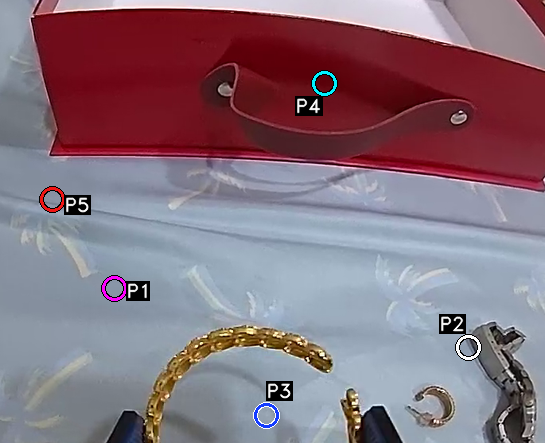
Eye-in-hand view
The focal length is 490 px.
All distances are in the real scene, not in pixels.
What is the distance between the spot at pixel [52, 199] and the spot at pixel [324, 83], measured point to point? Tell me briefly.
It's about 15.2 cm.
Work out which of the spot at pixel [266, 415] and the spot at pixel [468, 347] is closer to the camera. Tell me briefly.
The spot at pixel [266, 415], I think.
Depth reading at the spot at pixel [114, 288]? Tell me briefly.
Maybe 20.7 cm.
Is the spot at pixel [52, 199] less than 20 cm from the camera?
No
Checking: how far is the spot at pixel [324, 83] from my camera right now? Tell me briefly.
The spot at pixel [324, 83] sits about 24.5 cm away.
